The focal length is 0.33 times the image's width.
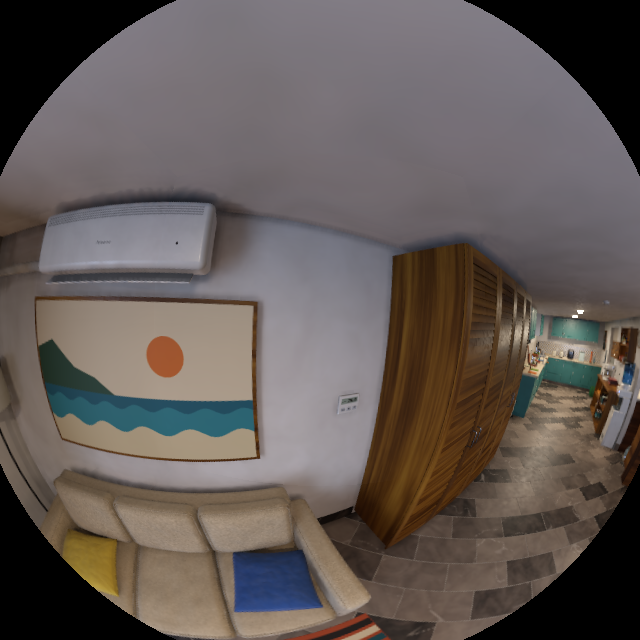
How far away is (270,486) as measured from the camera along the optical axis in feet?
3.33

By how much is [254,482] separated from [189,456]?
1.427ft

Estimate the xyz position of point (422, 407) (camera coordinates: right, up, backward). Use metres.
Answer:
(0.541, -0.461, -0.959)

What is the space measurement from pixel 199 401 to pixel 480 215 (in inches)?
56.11

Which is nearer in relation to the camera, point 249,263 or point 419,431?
point 249,263

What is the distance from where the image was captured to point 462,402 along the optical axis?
0.87 metres

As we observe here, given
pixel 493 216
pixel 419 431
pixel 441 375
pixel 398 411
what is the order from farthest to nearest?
1. pixel 398 411
2. pixel 419 431
3. pixel 441 375
4. pixel 493 216

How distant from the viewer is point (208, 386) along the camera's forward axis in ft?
2.69

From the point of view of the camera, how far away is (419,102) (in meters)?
0.21

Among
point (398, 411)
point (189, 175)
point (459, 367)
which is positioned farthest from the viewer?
point (398, 411)

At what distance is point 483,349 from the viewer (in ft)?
2.99

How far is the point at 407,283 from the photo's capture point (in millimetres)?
1111

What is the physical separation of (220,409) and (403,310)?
1089mm

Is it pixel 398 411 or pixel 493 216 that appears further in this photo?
pixel 398 411

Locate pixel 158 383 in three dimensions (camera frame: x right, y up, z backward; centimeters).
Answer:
(-71.8, -28.2, -71.9)

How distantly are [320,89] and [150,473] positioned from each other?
5.550 ft

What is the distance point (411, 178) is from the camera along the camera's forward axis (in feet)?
1.62

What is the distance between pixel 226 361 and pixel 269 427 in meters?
0.43

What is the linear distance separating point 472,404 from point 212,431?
1.41 metres

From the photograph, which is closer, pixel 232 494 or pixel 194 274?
pixel 194 274

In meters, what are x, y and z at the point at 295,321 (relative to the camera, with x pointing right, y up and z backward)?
(-0.117, -0.007, -1.001)

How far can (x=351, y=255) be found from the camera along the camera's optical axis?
1.10m

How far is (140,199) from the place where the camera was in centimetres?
54.0
